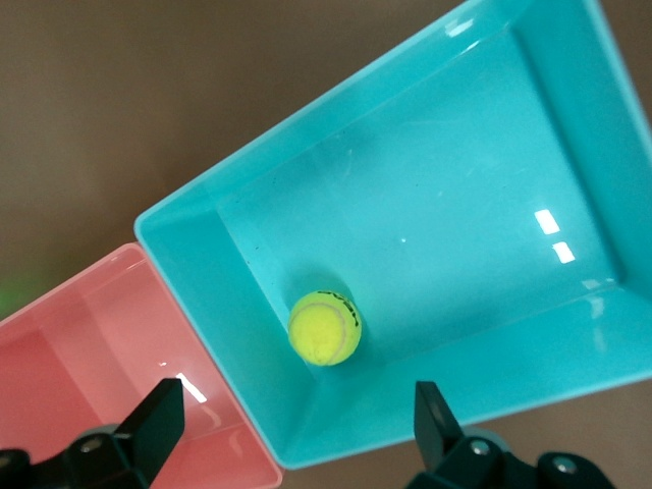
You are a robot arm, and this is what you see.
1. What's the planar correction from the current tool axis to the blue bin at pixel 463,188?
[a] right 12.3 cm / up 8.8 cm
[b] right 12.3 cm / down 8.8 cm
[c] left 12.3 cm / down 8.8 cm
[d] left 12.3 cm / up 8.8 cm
[a]
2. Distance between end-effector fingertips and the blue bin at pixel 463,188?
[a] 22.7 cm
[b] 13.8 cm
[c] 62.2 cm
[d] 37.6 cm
[a]
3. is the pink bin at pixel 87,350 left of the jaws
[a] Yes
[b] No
[a]
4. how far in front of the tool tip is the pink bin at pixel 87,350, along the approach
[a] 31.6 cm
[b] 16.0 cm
[a]
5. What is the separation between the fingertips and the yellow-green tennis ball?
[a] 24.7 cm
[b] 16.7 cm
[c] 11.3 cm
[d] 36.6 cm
[b]
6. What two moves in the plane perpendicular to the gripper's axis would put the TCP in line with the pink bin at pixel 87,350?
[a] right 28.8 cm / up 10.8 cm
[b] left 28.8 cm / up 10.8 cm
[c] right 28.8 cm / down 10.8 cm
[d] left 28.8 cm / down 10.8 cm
[d]
